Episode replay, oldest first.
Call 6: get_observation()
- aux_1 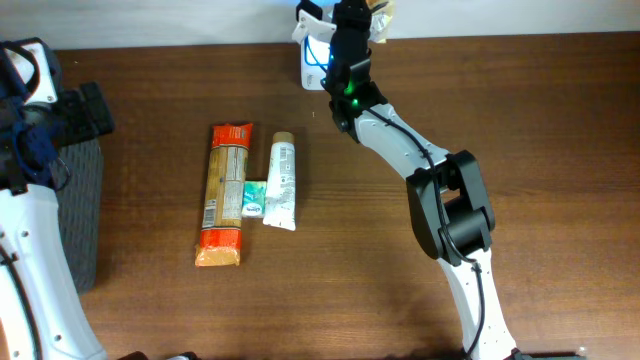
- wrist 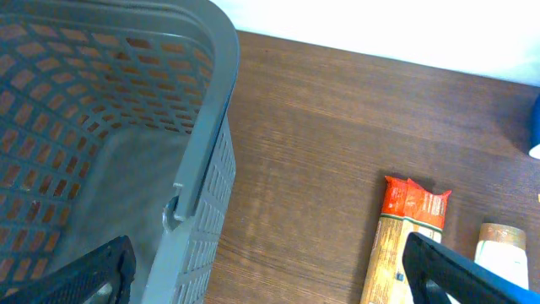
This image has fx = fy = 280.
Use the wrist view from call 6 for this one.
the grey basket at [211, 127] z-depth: 177 millimeters
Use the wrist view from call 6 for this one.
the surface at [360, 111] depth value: 491 millimeters
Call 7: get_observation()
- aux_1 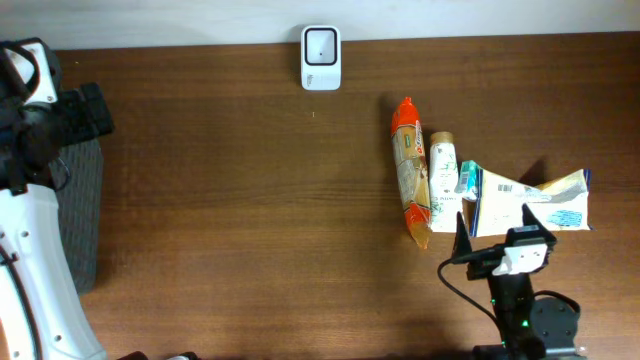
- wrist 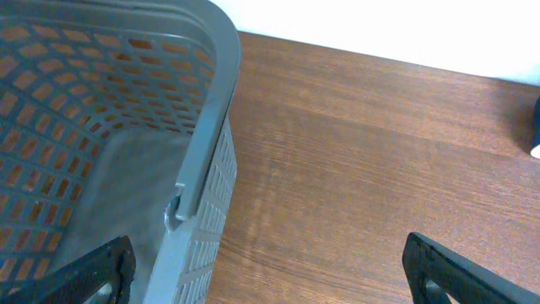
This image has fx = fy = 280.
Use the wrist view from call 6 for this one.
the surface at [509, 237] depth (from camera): 364 millimeters
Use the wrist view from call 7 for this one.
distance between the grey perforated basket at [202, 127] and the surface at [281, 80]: 368 millimeters
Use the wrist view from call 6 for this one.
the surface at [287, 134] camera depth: 484 millimeters
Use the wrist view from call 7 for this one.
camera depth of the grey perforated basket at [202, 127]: 182 millimeters
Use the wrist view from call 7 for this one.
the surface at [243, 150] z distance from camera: 479 millimeters
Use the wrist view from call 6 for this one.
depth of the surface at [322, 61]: 533 millimeters
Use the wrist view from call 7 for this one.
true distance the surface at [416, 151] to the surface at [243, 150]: 292 millimeters
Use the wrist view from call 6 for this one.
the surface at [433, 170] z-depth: 446 millimeters
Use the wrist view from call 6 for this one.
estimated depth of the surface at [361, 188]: 443 millimeters
